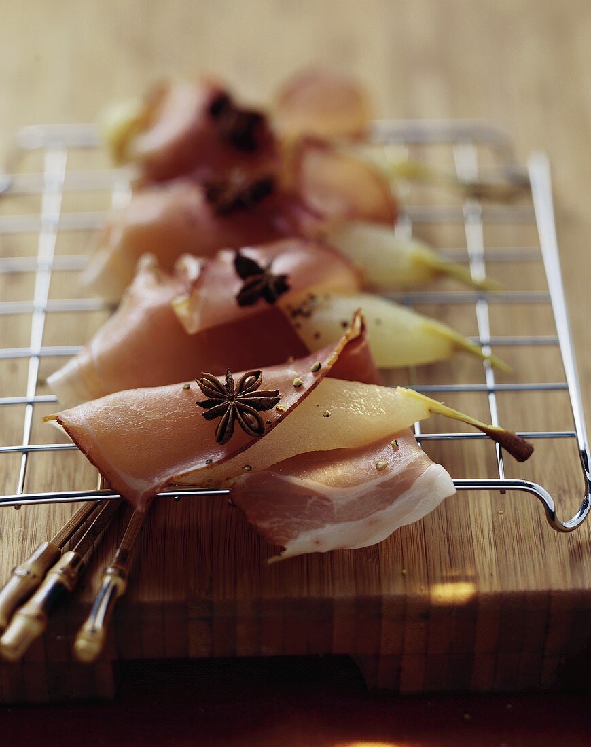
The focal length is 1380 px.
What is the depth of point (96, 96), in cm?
64.3
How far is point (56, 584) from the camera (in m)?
0.409
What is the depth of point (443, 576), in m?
0.433
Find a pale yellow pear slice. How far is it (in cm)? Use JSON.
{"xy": [344, 427], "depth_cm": 43.8}
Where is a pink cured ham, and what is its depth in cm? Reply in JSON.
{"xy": [178, 425], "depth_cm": 43.8}
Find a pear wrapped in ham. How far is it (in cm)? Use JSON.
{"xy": [277, 446], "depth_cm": 43.6}
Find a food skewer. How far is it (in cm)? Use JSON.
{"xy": [109, 594], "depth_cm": 40.3}
